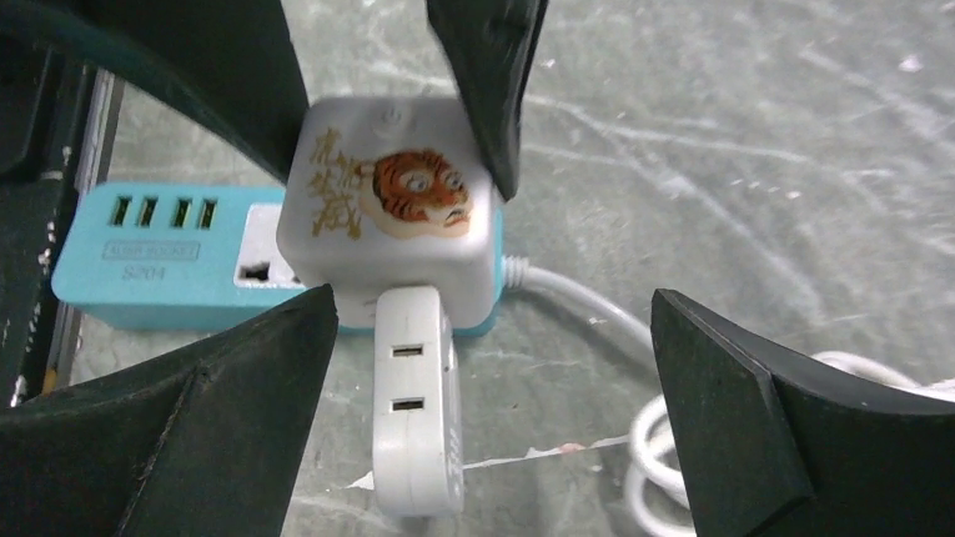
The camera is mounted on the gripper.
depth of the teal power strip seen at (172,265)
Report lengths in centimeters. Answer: 19.4
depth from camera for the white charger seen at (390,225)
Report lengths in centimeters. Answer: 14.2
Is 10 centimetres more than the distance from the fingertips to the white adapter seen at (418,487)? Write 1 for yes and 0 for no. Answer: 1
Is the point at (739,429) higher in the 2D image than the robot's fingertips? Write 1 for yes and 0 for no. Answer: 0
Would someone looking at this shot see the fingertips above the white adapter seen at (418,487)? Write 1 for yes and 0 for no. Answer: 1
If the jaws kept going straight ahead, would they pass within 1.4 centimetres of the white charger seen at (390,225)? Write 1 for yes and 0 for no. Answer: 0
